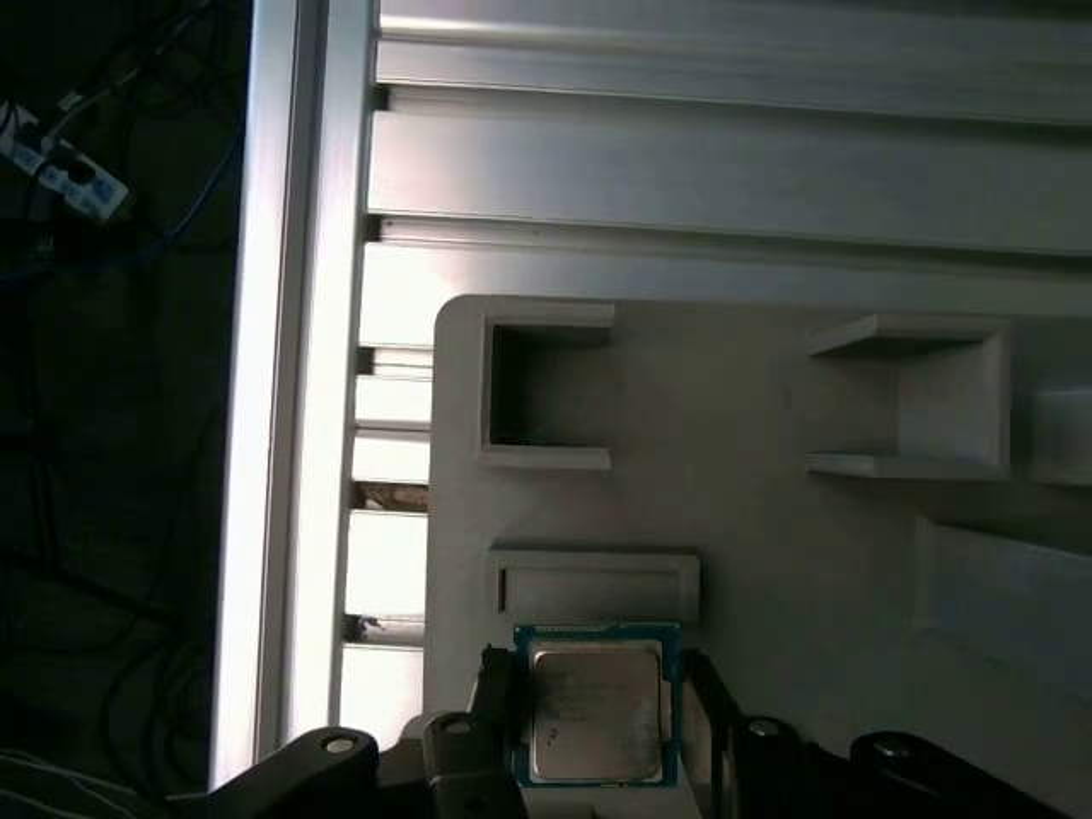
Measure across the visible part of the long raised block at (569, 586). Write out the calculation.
Real size ≈ 5.7 cm
Edges: (488, 586), (698, 586)
Apparent size = 698 − 488 = 210 px
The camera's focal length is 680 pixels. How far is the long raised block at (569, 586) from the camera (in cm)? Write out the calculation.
Distance = focal length × real size / apparent size = 680 × 5.7 / 210 = 18.5 cm
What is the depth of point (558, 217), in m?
0.202
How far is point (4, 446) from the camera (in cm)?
103.6
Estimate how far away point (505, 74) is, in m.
0.203
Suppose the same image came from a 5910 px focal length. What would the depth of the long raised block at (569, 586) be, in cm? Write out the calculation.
Distance = focal length × real size / apparent size = 5910 × 5.7 / 210 = 160.4 cm
